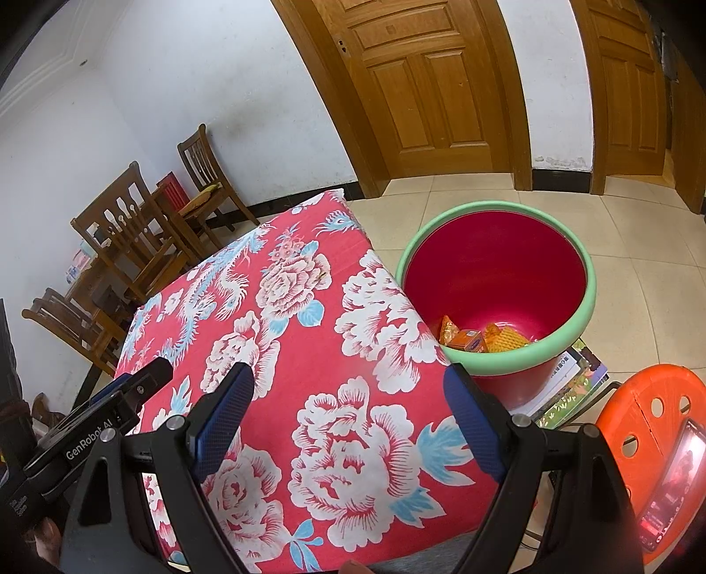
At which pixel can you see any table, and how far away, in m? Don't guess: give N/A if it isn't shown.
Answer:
(x=282, y=353), 0.272 m
